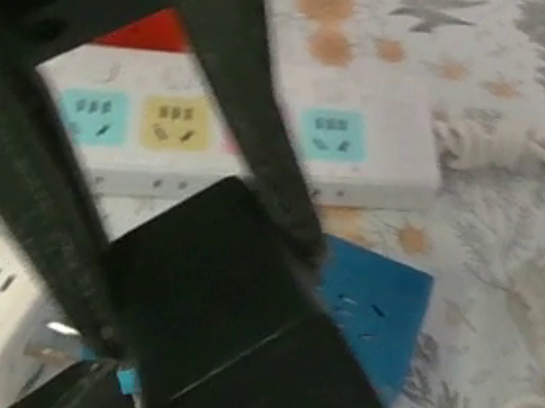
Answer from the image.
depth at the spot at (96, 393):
9.2 cm.
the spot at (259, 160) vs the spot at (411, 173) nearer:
The spot at (259, 160).
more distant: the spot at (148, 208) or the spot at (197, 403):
The spot at (148, 208).
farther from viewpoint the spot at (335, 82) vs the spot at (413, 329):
The spot at (335, 82).
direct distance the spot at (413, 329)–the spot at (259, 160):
26.9 cm.
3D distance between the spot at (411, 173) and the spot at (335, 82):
7.1 cm.
